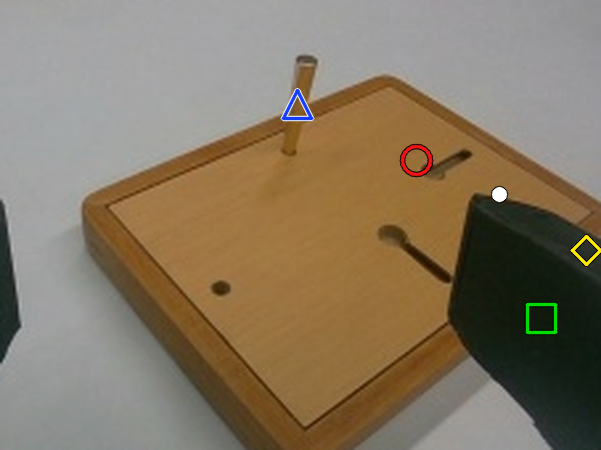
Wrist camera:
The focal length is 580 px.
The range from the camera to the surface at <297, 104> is 23.5 cm.
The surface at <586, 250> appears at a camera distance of 8.9 cm.
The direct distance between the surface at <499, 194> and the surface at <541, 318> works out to 17.5 cm.
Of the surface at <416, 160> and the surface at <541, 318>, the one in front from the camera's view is the surface at <541, 318>.
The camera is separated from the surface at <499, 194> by 25.6 cm.
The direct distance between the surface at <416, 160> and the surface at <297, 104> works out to 6.2 cm.
